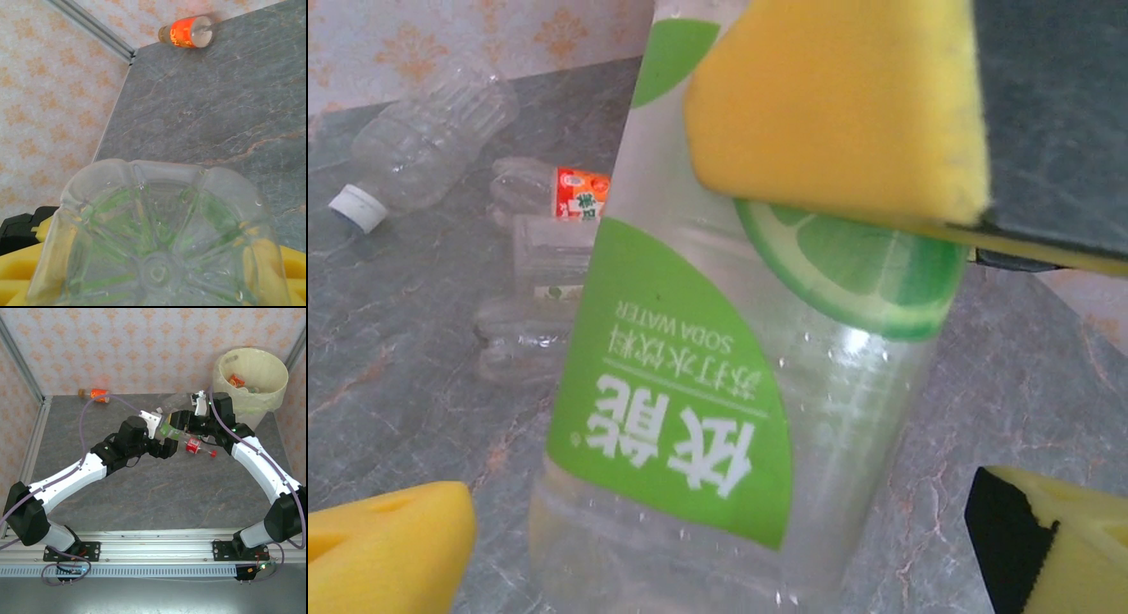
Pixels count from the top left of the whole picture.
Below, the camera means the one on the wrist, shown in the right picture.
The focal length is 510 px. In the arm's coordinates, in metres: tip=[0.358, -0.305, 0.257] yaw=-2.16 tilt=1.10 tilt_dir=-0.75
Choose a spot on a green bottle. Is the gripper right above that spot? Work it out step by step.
Green bottle: pixel (691, 422)
Spot straight below the gripper: (718, 494)
Offset right in the picture ≈ -0.012 m
Offset up in the picture ≈ 0.002 m
Picture right, in the arm's axes = (cos(yaw), sin(yaw)) = (cos(-2.16), sin(-2.16)) = (-0.556, -0.831)
Picture up, in the arm's axes = (-sin(yaw), cos(yaw)) = (0.831, -0.556)
Move = offset right * picture right + offset up * picture up = -0.012 * (-0.556, -0.831) + 0.002 * (0.831, -0.556) = (0.008, 0.009) m
New position = tip + move = (0.358, -0.305) + (0.008, 0.009) = (0.366, -0.296) m
Distance to move = sqrt(0.008^2 + 0.009^2) = 0.012 m
Lined up (within 0.02 m)? 0.012 < 0.02, so yes
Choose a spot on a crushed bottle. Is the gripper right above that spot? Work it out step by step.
Crushed bottle: pixel (551, 257)
Spot straight below the gripper: (718, 494)
Offset right in the picture ≈ -0.062 m
Offset up in the picture ≈ 0.202 m
Picture right, in the arm's axes = (cos(yaw), sin(yaw)) = (cos(-2.16), sin(-2.16)) = (-0.556, -0.831)
Picture up, in the arm's axes = (-sin(yaw), cos(yaw)) = (0.831, -0.556)
Move = offset right * picture right + offset up * picture up = -0.062 * (-0.556, -0.831) + 0.202 * (0.831, -0.556) = (0.202, -0.061) m
New position = tip + move = (0.358, -0.305) + (0.202, -0.061) = (0.560, -0.366) m
Distance to move = sqrt(0.202^2 + (-0.061)^2) = 0.211 m
Lined up (within 0.02 m)? 0.211 >= 0.02, so no
